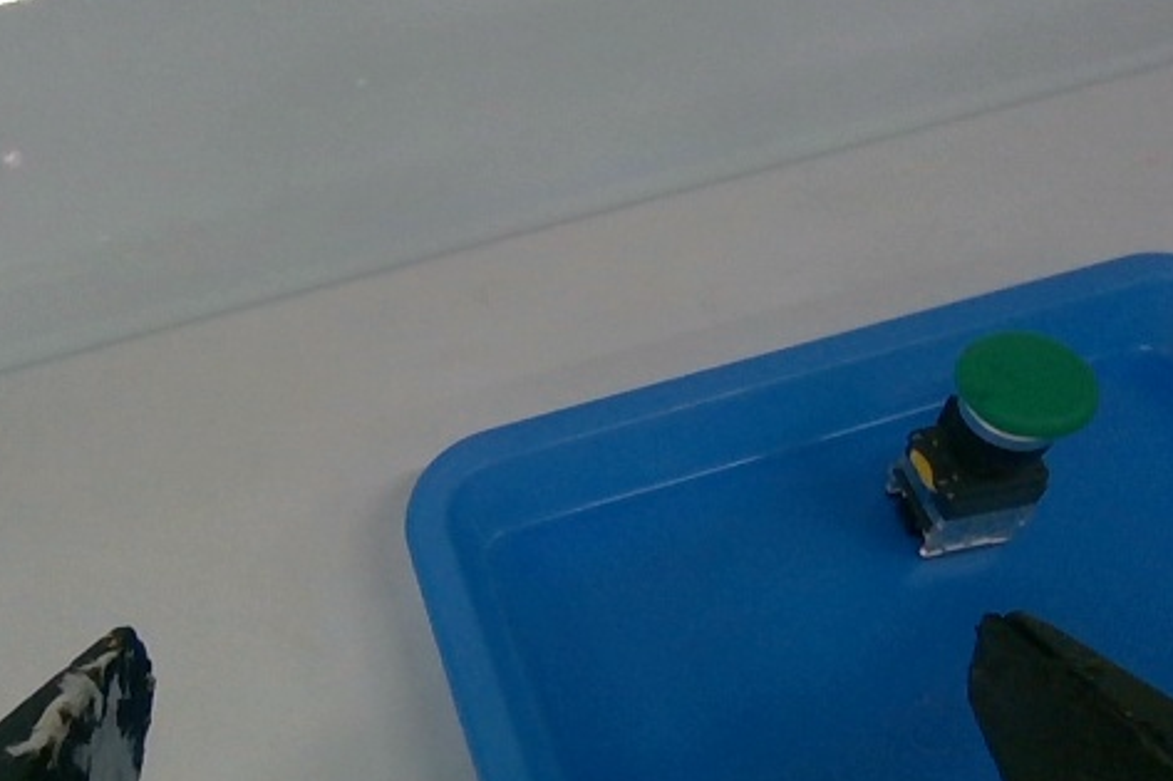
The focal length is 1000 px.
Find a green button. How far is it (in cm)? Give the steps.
Pixel: (1022, 383)
Edges: (958, 386), (1097, 386)
Size in pixels = 1097 - 958 = 139 px
Physical size ≈ 3.9 cm
Distance = focal length × physical size / size in pixels = 1000 × 3.9 / 139 = 28.1 cm
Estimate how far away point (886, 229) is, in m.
0.452
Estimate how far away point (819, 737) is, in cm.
30.6
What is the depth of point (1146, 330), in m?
0.387
